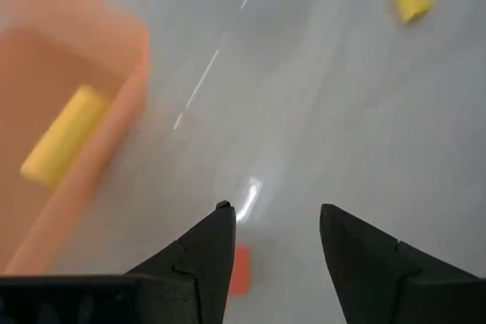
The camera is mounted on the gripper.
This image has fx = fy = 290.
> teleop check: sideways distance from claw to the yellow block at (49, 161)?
For the yellow block at (49, 161): 13.8 centimeters left.
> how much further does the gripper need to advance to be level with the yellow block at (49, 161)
7.4 centimeters ahead.
